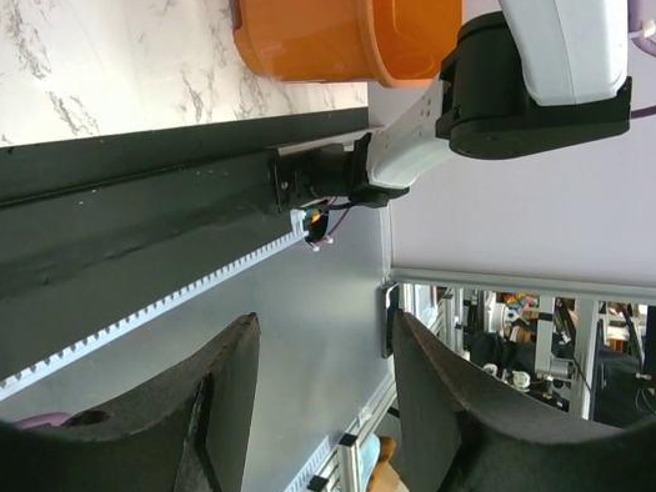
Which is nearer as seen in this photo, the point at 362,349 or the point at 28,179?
the point at 28,179

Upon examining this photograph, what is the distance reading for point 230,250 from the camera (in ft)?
1.80

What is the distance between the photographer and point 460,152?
389 mm

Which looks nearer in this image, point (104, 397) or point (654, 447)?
point (654, 447)

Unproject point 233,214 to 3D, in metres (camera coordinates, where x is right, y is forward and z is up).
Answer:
(-0.106, 0.550, 0.035)

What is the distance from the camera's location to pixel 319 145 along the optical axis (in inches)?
28.52

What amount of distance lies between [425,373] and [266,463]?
60.9 centimetres

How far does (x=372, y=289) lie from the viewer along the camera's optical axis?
936mm

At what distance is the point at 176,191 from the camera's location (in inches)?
18.63

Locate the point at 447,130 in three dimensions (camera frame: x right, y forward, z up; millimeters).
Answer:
(92, 379, 89)

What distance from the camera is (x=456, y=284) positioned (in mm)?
957

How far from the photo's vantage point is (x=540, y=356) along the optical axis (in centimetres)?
102.9

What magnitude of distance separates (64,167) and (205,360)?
1.097ft

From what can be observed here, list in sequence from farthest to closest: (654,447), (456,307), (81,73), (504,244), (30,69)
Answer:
(456,307) > (504,244) > (81,73) > (30,69) > (654,447)

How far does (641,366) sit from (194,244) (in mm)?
903

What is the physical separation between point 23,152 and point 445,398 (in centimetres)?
36.5

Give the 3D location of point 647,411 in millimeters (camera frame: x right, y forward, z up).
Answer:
(624, 932, -323)

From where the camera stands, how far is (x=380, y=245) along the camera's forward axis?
95.8cm

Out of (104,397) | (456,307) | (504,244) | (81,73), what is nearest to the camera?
(81,73)

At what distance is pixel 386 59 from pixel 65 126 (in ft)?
1.84

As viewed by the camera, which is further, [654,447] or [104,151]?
[104,151]

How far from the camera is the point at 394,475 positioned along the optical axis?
1.42 metres

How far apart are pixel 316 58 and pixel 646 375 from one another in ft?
2.87
